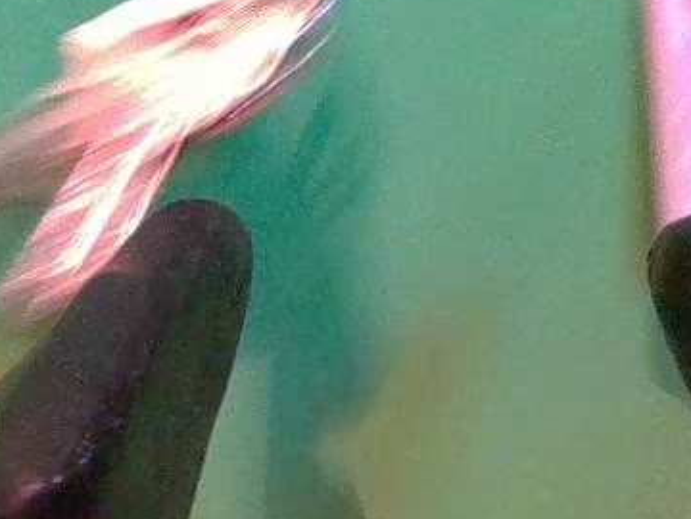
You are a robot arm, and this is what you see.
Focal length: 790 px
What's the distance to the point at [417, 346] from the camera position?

About 16.9 cm.

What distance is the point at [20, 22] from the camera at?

About 12.4 cm.

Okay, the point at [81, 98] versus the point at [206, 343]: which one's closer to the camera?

The point at [206, 343].

